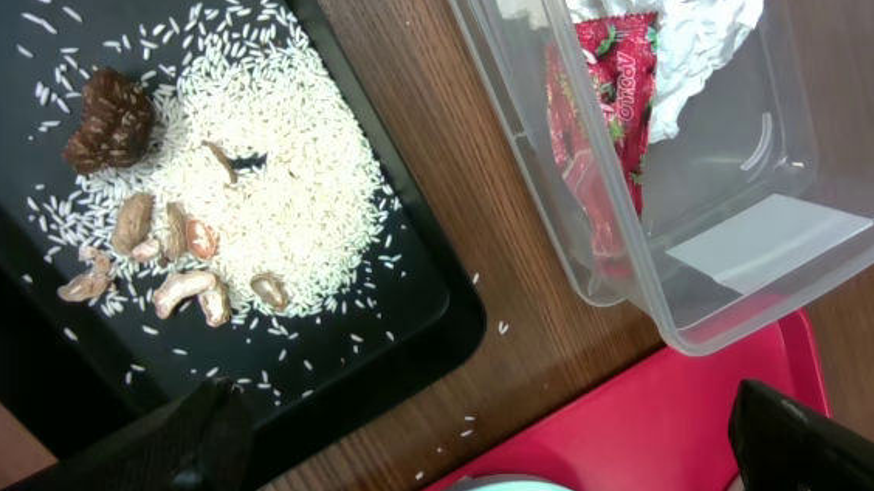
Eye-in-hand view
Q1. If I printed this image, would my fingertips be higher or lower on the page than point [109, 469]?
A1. higher

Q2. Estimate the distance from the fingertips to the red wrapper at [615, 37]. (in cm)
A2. 21.2

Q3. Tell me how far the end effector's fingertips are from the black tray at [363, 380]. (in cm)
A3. 20.0

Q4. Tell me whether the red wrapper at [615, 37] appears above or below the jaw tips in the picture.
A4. above

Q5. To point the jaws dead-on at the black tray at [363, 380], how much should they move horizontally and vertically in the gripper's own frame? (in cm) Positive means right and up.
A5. (-7.0, -12.4)

